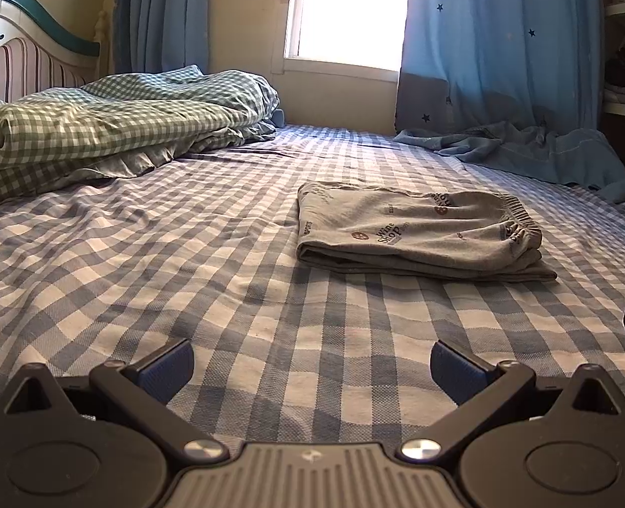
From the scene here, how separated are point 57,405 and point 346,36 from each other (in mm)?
1653

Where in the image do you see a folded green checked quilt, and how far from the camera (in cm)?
(83, 130), 48.5 cm

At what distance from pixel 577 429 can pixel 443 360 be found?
0.074 metres

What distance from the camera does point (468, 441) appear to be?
64 mm

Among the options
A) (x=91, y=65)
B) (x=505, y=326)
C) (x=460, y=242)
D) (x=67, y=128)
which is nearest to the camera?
(x=505, y=326)

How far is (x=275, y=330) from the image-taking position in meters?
0.236

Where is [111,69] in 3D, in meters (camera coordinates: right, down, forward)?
(-0.878, -0.805, 1.303)

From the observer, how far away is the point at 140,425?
6.6 centimetres

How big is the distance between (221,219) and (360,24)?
53.87 inches

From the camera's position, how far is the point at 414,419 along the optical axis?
0.169 metres

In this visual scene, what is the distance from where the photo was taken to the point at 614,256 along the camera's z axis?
45.0cm

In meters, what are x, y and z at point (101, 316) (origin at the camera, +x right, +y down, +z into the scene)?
(-0.142, 0.042, 0.219)

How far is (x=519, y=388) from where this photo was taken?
0.078 metres

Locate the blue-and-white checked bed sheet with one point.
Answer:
(158, 266)

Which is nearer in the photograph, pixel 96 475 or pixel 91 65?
pixel 96 475

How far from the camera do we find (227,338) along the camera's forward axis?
0.214m

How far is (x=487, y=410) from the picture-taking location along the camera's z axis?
0.071 metres

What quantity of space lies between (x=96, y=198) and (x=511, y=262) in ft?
1.689

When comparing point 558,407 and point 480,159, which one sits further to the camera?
point 480,159
